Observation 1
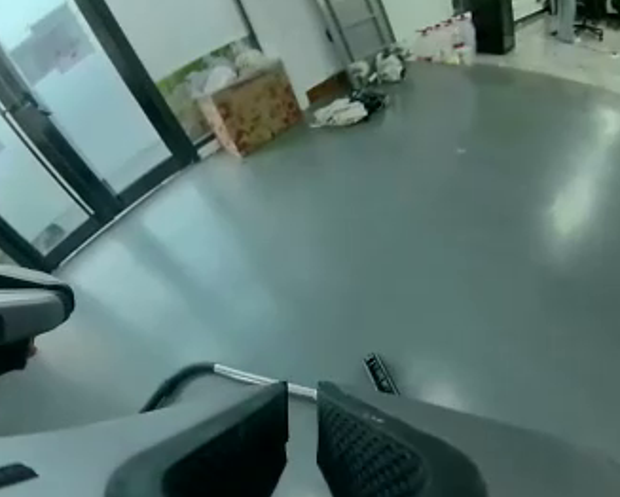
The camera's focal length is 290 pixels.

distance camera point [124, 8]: 1.36 m
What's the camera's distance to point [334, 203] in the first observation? 1.28 m
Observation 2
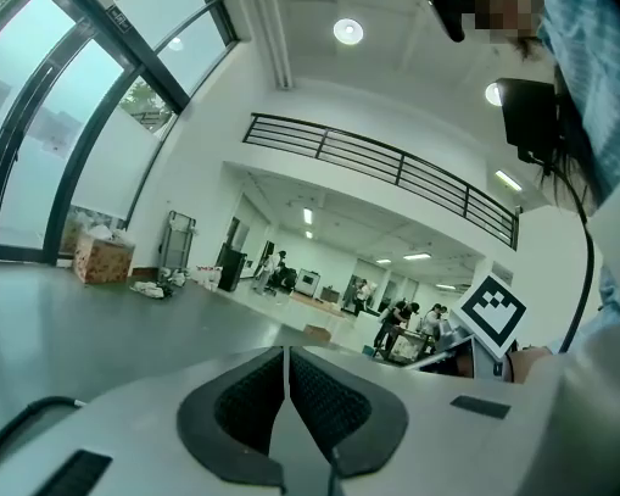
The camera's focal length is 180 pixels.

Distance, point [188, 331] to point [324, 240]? 5.40 m
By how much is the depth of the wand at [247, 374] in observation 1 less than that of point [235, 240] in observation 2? 4.24 m
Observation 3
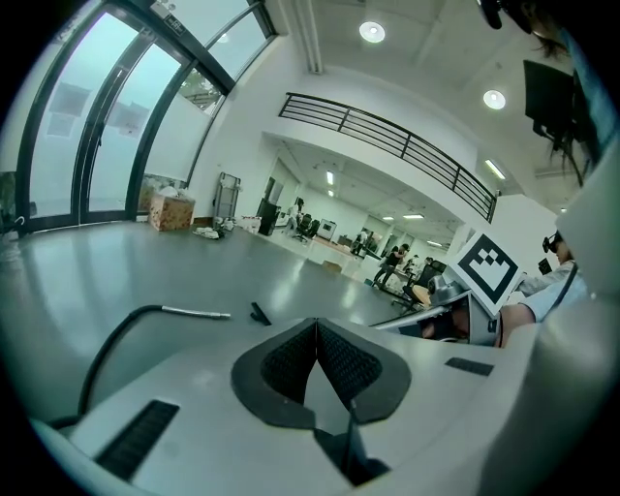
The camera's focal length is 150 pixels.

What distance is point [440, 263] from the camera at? 2.19 m
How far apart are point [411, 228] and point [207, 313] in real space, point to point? 7.17 m
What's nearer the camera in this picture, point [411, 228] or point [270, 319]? point [270, 319]
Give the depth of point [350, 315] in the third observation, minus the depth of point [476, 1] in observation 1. -0.66 m
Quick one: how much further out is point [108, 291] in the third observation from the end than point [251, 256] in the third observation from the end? 0.18 m
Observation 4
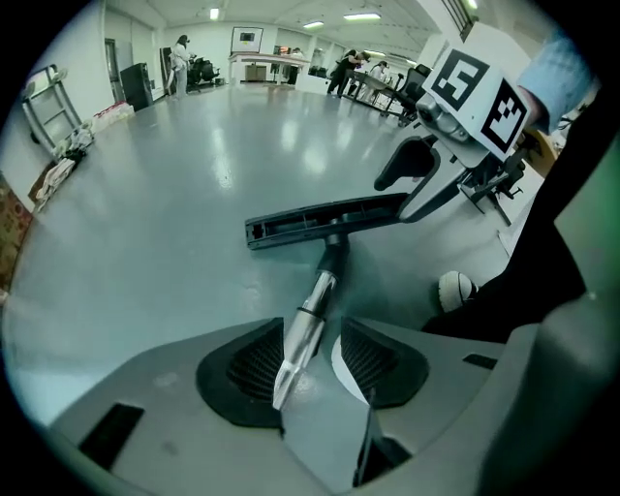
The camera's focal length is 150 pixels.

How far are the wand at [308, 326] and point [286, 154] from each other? 0.44 m
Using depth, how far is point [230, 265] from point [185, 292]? 0.08 m
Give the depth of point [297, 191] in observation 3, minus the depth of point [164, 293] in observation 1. 5.12 m
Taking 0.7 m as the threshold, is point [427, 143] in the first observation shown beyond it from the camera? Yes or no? yes
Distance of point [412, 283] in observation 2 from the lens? 6.42 m
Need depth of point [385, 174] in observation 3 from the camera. 2.59 m
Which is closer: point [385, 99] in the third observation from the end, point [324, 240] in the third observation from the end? point [385, 99] in the third observation from the end
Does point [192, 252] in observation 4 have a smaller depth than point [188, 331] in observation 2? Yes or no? yes
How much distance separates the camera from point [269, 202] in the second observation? 5.46 m
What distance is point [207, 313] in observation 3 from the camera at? 0.85 m
